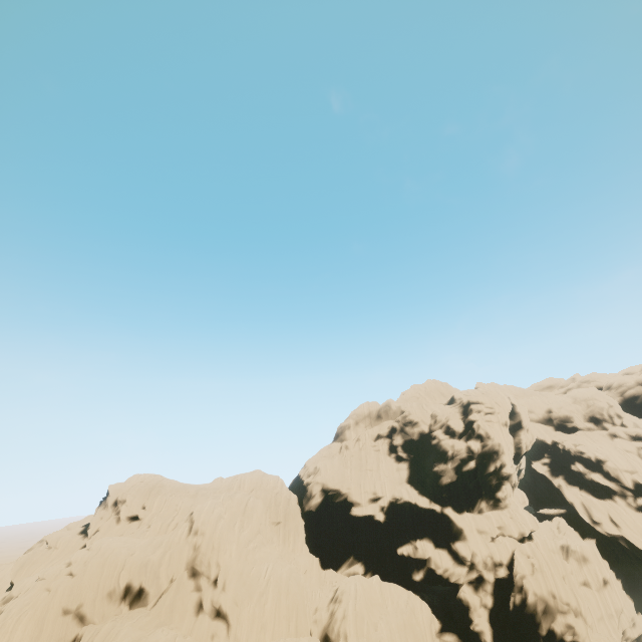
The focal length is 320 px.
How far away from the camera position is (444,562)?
43.3 m

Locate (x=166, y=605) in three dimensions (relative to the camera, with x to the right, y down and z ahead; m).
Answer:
(-15.80, 28.99, 32.72)

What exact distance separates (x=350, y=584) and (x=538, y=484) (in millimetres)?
45344

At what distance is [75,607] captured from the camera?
1209 inches

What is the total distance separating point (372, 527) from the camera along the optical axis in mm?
50469

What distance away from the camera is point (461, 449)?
50656mm

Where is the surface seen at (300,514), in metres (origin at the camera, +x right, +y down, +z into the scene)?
(-3.40, 31.88, 53.00)

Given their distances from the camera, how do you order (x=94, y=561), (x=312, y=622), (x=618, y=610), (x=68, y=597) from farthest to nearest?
(x=618, y=610)
(x=312, y=622)
(x=94, y=561)
(x=68, y=597)

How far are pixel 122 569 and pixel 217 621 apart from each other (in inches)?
438

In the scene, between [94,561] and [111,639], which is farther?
[94,561]

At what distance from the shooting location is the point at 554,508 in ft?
184

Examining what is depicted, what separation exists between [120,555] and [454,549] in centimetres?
4142

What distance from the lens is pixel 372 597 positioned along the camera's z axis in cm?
3975

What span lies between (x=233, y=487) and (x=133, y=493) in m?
14.5

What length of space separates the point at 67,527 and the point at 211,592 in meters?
39.9

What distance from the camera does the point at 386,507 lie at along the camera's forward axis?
51.2m

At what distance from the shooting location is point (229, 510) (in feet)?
146

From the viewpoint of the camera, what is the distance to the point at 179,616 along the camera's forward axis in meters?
32.9

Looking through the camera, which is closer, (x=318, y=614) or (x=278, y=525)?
(x=318, y=614)

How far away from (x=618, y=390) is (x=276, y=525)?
80.2m

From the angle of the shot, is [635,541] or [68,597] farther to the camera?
[635,541]

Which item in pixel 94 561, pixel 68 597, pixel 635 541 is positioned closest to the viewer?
pixel 68 597

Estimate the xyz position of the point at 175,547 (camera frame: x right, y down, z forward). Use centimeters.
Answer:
(-1728, 2678, 3800)
